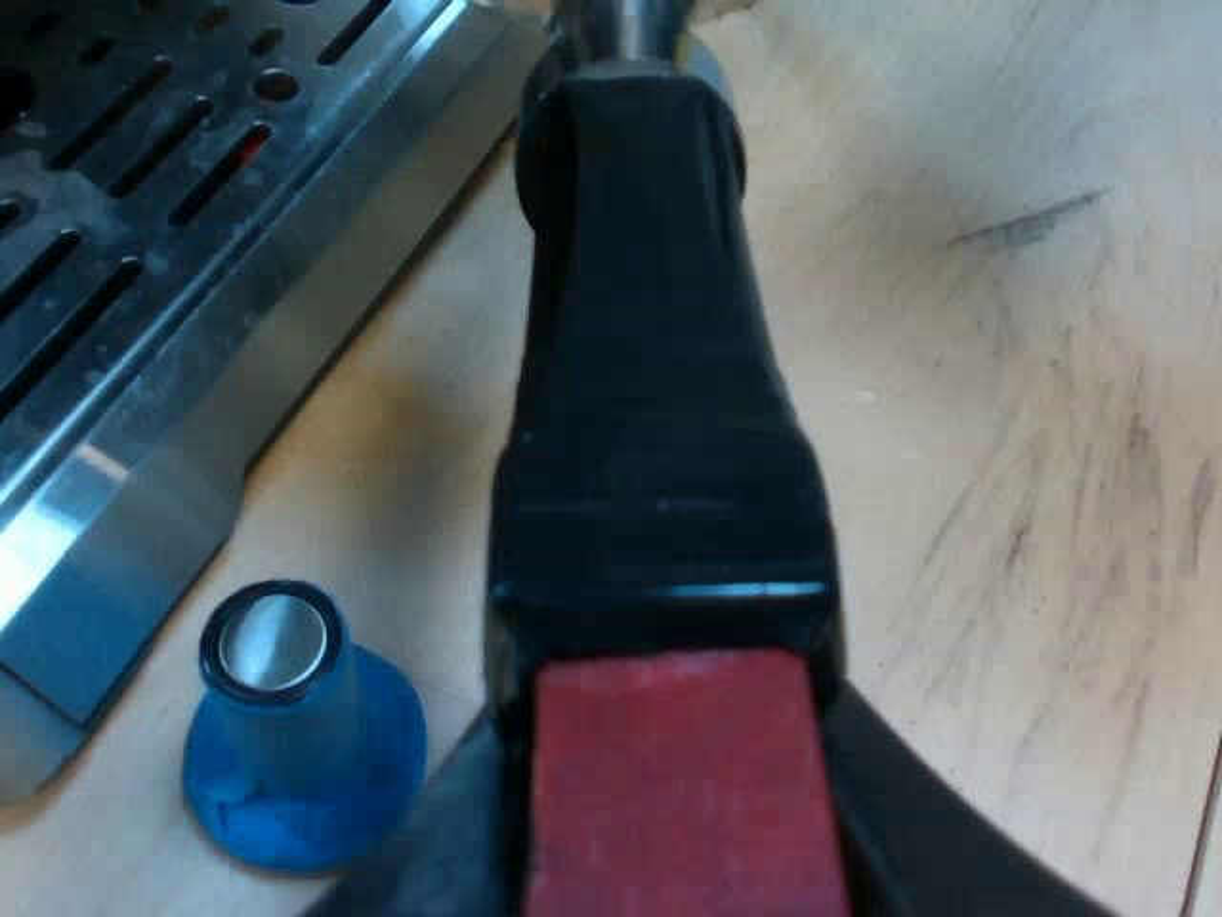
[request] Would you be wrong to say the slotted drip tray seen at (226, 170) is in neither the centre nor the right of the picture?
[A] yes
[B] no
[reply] B
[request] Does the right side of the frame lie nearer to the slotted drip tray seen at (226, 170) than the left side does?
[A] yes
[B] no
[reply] B
